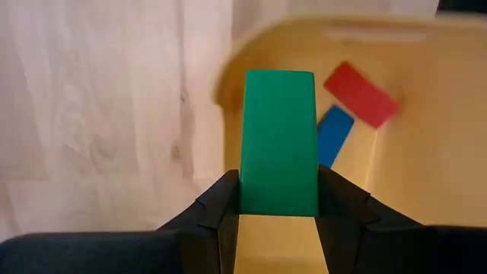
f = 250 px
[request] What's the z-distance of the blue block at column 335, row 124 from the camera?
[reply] About 10 inches.
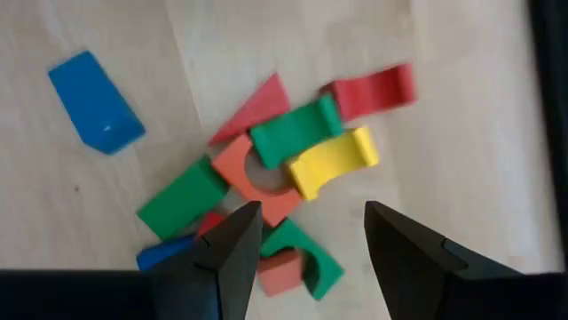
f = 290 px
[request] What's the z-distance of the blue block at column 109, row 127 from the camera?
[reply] About 7 inches.
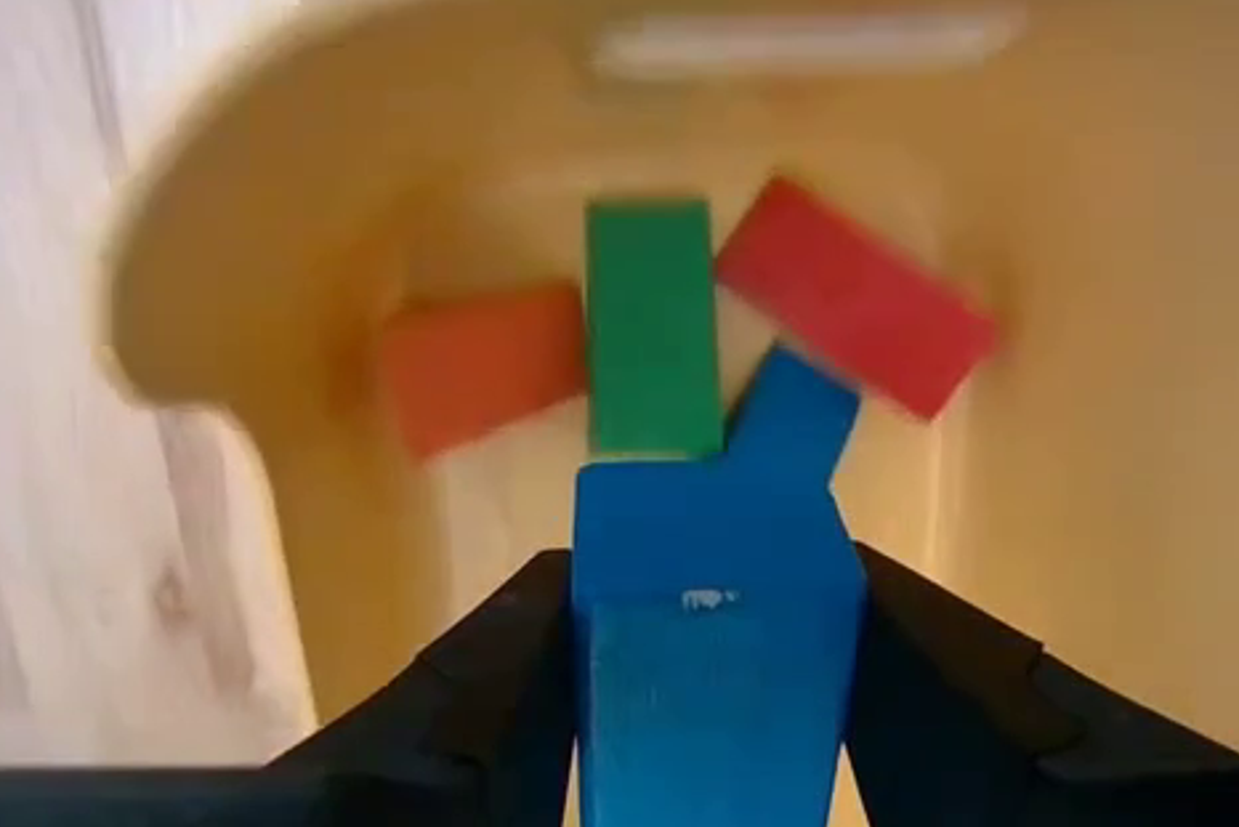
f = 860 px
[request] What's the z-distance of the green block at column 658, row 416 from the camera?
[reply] About 8 inches.
